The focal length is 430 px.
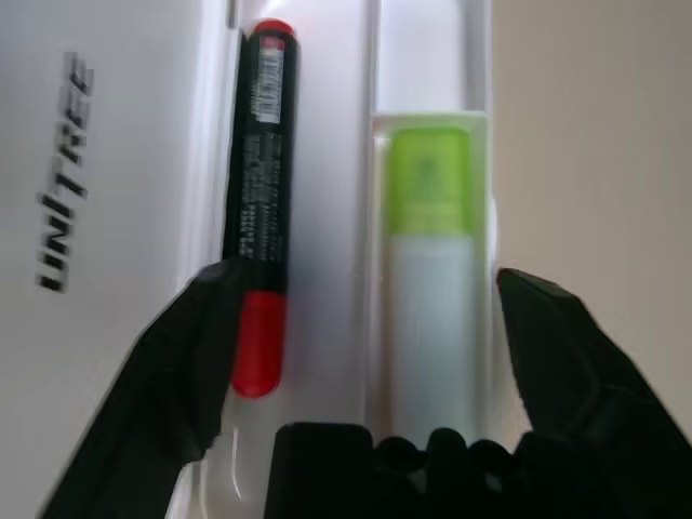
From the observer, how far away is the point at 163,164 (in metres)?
0.127

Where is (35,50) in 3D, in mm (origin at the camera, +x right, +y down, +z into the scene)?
(-66, -45, 91)

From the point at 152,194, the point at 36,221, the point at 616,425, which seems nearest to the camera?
the point at 616,425

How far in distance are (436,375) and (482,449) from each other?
0.071 meters

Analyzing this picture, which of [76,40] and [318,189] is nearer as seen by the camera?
[76,40]

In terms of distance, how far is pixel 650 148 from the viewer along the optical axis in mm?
142

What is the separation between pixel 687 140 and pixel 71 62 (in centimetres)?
18.3

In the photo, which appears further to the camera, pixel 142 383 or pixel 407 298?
pixel 407 298

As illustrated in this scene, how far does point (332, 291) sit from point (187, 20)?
0.099 metres

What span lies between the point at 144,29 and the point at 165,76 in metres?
0.013

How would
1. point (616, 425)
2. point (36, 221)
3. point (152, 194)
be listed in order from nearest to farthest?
1. point (616, 425)
2. point (36, 221)
3. point (152, 194)

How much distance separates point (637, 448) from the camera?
6.6cm

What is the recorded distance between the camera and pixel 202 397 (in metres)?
0.084

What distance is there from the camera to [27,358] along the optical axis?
0.293ft

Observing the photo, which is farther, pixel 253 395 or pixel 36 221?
pixel 253 395

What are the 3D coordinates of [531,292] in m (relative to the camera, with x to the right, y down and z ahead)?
(0.044, 0.007, 0.100)

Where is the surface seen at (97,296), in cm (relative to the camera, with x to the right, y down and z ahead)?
(-6.2, 0.9, 10.7)

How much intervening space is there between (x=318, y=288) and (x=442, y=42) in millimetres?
99

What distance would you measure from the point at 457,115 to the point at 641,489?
11.7 cm

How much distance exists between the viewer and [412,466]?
64 mm

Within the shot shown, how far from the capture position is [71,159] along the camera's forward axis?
0.326ft

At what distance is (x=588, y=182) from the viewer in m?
0.143

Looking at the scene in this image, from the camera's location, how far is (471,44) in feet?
0.498
